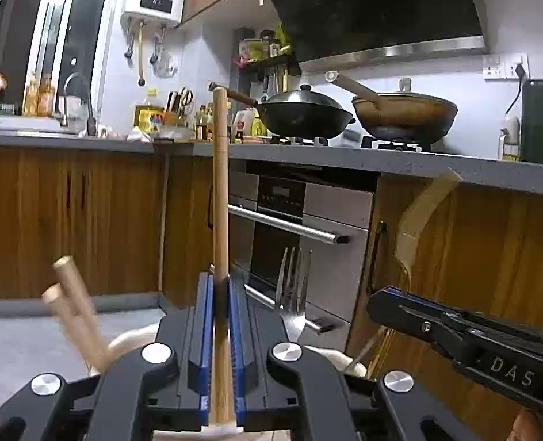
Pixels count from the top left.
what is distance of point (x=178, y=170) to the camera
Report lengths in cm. About 142.6 cm
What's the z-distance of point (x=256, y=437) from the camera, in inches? About 4.8 in
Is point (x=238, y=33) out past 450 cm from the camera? No
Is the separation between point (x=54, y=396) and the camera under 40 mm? No
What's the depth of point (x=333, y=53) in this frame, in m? About 1.375 m
